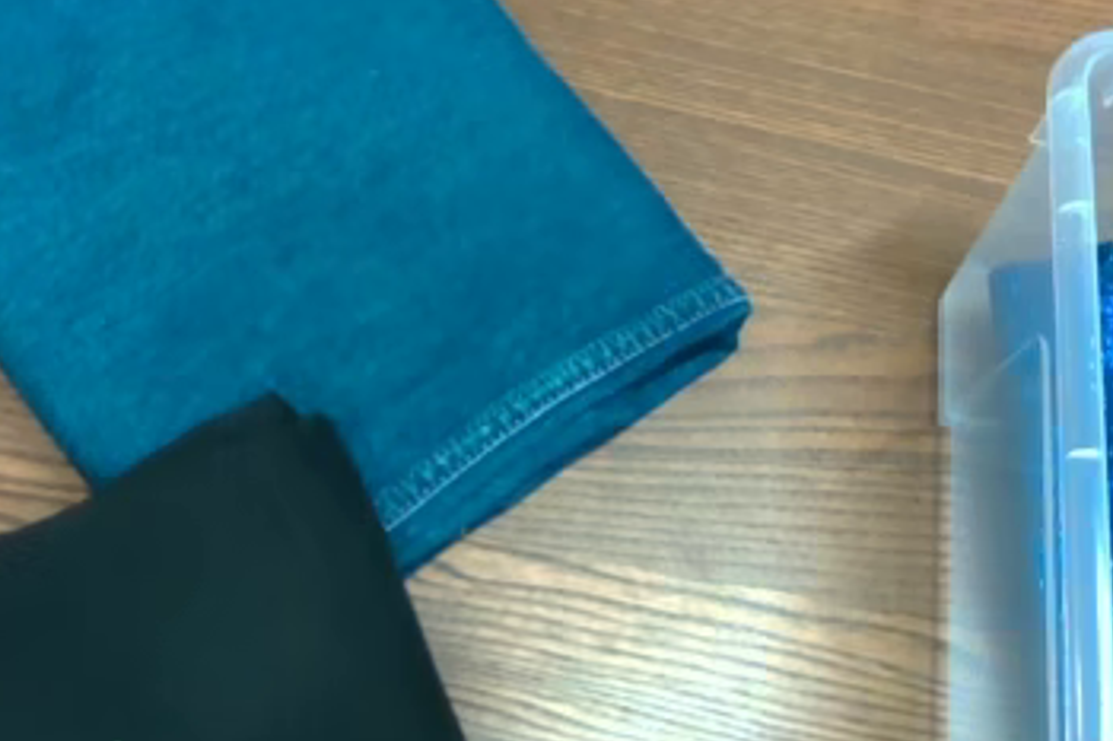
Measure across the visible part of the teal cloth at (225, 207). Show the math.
Physical span: about 22.2 cm
Edges: (5, 366), (500, 10)
Span in pixels = sqrt((500 - 5)^2 + (366 - 10)^2) = 610 px
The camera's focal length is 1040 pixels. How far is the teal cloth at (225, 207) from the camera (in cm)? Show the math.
Distance = focal length * physical span / span in pixels = 1040 * 22.2 / 610 = 37.8 cm
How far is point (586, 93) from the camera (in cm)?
46.1
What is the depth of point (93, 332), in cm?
33.7
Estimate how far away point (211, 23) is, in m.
0.375
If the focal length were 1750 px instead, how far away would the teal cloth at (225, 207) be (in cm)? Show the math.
Distance = focal length * physical span / span in pixels = 1750 * 22.2 / 610 = 63.7 cm
